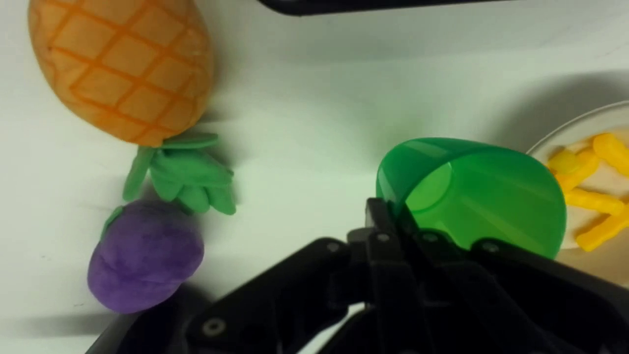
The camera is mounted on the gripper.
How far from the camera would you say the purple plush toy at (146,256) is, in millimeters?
Around 233 millimeters.
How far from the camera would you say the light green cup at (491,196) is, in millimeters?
Around 194 millimeters.
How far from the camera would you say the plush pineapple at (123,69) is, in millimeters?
Around 173 millimeters.
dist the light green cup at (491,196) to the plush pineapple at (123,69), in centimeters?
It's about 19.8 centimeters.
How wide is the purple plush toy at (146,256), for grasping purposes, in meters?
Maybe 0.081 meters.
